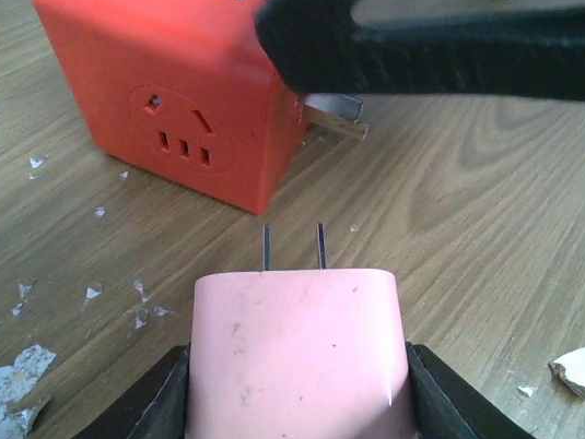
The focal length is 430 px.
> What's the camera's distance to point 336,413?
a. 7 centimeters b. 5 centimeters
a.
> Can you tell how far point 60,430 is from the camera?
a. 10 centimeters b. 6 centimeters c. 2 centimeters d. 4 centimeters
a.
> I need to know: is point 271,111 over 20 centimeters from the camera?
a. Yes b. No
b.
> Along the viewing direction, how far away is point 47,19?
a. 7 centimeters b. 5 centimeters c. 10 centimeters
c.
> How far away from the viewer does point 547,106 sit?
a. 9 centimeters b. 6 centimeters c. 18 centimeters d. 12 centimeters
c.
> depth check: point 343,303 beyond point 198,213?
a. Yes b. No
b.
